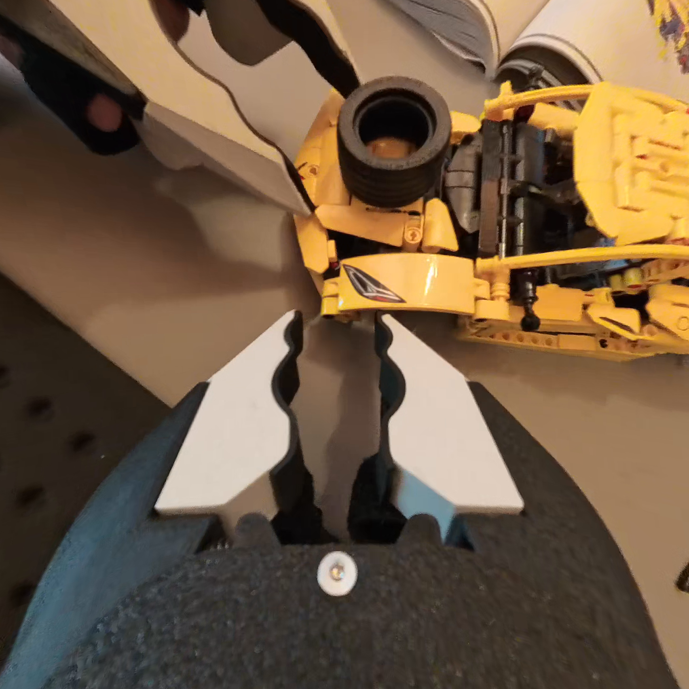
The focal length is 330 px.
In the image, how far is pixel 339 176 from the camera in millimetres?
144

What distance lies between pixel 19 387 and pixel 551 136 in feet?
0.82

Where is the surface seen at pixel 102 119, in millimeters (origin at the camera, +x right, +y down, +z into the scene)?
(-93, -86, 126)

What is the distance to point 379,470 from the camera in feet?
0.26

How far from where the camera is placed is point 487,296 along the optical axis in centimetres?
13.3

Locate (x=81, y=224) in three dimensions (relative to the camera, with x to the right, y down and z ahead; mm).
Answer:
(-130, -59, 162)

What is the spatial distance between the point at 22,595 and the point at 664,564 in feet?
0.93

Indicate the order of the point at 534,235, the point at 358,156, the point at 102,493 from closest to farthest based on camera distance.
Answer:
the point at 102,493 < the point at 358,156 < the point at 534,235

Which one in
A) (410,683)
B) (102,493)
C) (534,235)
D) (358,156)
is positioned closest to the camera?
(410,683)

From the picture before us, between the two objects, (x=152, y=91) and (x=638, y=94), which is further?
(x=638, y=94)

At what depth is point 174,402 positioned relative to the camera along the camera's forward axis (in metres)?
0.15

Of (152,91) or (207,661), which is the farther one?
(152,91)

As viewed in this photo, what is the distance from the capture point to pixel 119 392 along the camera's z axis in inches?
5.48

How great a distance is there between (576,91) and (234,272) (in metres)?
0.17

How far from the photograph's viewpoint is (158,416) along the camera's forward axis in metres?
0.14

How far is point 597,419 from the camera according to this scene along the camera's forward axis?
178mm

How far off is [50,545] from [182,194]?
6.42 inches

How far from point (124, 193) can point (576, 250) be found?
20.9 centimetres

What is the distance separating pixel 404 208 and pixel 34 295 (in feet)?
0.57

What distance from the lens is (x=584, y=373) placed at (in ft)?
0.60

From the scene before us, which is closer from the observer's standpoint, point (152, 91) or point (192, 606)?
point (192, 606)

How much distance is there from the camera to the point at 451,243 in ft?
0.45

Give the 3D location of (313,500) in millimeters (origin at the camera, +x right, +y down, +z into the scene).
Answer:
(-14, 73, 151)
